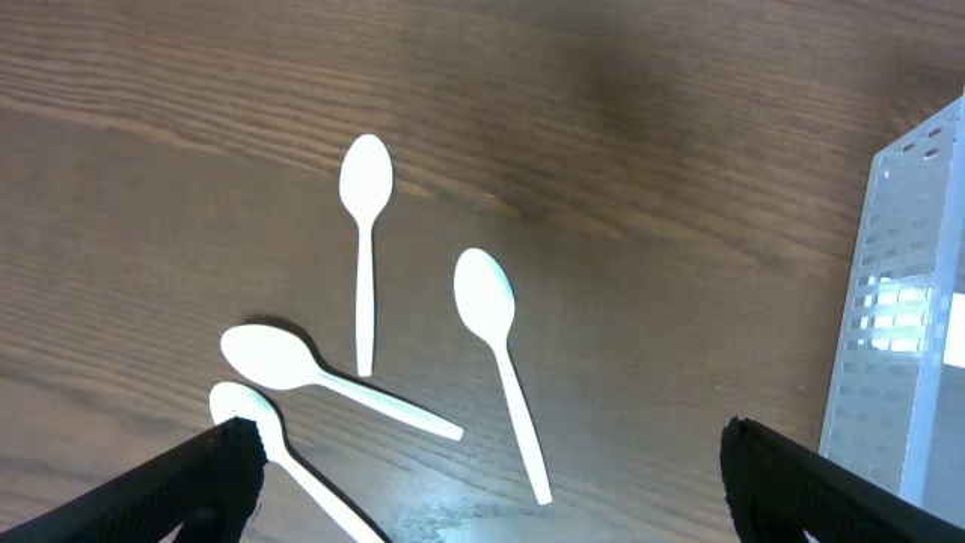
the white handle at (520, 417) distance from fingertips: 0.23 metres
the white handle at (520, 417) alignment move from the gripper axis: right by 0.02 metres, then down by 0.15 metres
